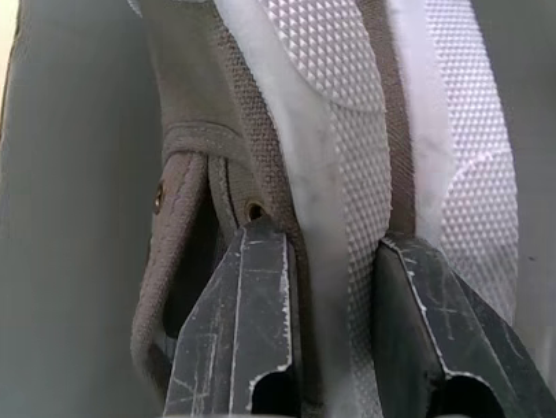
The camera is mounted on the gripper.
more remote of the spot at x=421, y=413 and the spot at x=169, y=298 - The spot at x=169, y=298.
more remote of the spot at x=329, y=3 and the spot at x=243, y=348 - The spot at x=329, y=3.
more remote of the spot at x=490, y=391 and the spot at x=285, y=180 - The spot at x=285, y=180.
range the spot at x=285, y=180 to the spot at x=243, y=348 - 1.3 inches.
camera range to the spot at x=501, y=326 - 2.7 inches.
